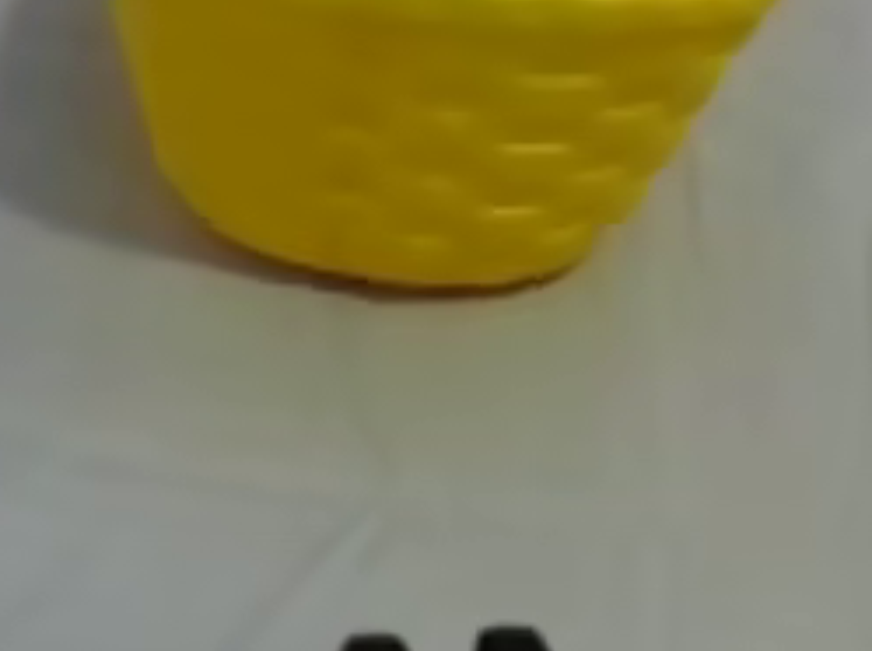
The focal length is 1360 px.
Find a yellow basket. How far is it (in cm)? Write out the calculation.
Location: (418, 117)
Endpoints: (120, 31), (751, 31)
Size in the image = 751 - 120 = 631 px
Real size ≈ 17.2 cm
Distance = focal length · real size / size in the image = 1360 · 17.2 / 631 = 37.1 cm
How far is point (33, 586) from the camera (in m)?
0.335
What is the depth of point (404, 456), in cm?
38.0
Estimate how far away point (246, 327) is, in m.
0.410
